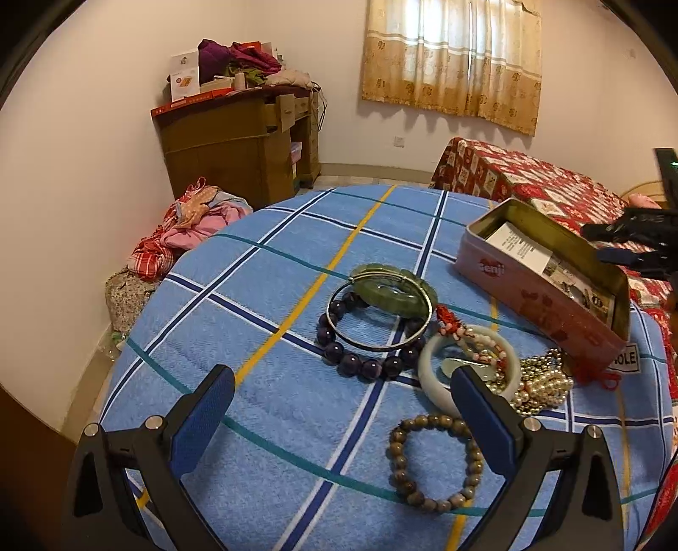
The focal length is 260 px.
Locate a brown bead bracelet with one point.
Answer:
(440,420)

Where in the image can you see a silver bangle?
[377, 348]

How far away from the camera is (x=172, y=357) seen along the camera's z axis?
0.154 meters

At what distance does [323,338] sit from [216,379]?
9.2 centimetres

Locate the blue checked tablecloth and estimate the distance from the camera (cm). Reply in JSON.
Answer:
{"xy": [262, 381], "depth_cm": 15.3}

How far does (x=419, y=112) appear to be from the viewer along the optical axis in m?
1.644

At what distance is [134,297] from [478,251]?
3.532 feet

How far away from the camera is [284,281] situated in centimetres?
22.2

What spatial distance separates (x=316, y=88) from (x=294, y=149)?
0.671m

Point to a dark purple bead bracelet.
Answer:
[360,366]

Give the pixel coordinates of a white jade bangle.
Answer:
(432, 381)

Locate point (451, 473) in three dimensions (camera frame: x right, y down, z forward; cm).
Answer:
(6.2, 10.3, 11.2)

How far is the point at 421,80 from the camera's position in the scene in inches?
55.09

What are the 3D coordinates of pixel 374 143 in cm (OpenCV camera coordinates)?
(27.1, -122.6, 189.1)

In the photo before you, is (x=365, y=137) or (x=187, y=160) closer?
(x=187, y=160)

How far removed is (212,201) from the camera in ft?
3.252

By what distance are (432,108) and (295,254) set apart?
6.633 feet

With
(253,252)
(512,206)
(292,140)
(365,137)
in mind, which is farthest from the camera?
(365,137)

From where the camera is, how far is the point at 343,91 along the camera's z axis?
1.588 meters

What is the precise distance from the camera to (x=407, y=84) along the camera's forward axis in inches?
57.02

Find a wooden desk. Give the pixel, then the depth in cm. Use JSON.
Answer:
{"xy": [237, 139], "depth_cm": 90.0}

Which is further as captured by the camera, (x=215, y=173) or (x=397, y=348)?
(x=215, y=173)

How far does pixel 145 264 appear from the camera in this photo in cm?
80.9
